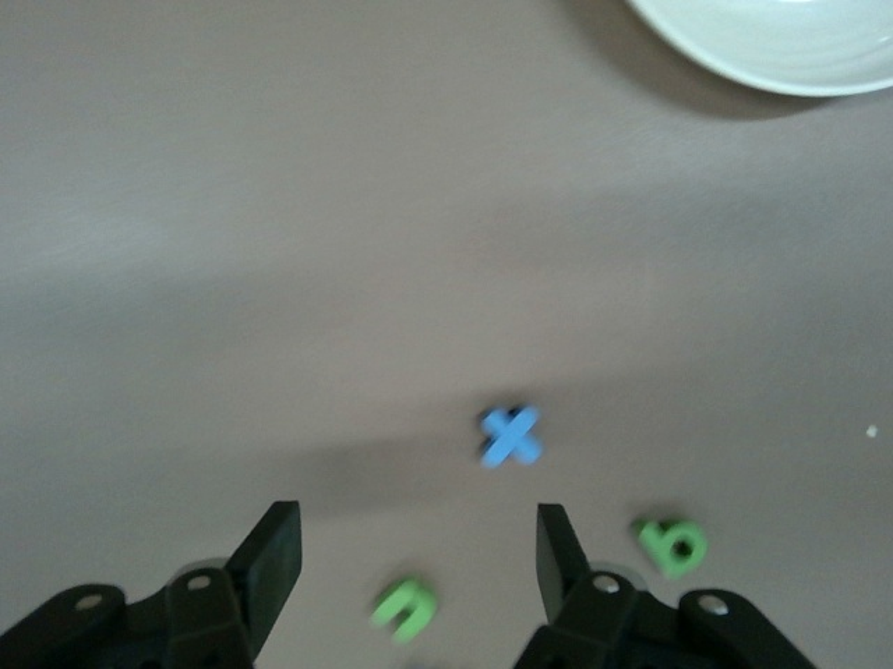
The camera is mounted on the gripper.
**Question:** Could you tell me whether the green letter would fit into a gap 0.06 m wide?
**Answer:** Yep.

